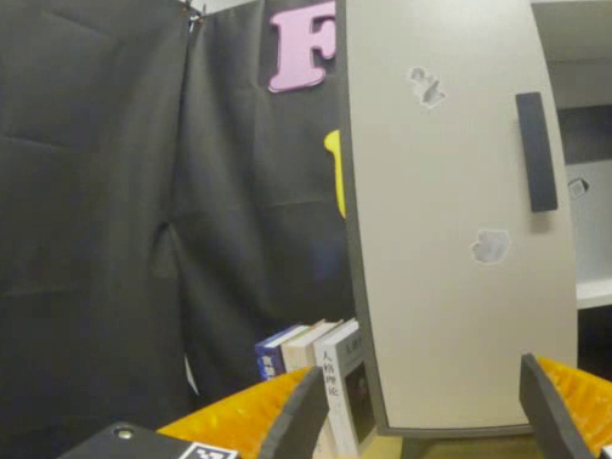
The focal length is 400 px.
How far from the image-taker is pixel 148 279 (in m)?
1.052

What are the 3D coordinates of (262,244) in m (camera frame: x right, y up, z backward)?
(-0.126, -0.051, -1.119)

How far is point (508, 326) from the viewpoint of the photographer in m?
0.406

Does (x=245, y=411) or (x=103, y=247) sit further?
(x=103, y=247)

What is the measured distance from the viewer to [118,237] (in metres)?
0.986

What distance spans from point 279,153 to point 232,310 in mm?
549

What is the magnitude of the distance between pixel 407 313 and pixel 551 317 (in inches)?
7.00

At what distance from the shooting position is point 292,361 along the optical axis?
597 millimetres

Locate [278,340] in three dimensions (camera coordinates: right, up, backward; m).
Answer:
(-0.054, -0.209, -0.629)

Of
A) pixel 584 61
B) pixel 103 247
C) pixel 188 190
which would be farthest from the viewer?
pixel 188 190

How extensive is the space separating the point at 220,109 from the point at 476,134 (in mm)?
955

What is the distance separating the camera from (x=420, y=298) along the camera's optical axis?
1.490ft

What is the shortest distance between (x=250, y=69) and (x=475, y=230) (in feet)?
3.318

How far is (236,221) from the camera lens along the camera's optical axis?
114.0 centimetres

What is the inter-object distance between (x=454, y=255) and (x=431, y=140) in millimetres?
161

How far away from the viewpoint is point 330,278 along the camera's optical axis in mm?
1063

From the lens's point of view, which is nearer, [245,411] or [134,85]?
[245,411]

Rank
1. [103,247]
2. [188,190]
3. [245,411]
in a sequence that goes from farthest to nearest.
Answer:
[188,190], [103,247], [245,411]

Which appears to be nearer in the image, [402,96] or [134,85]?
[402,96]

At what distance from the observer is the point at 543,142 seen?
0.344 m

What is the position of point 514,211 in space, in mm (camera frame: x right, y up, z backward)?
(234, 18, -393)

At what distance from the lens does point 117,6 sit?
37.10 inches

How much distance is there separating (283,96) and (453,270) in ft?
2.876
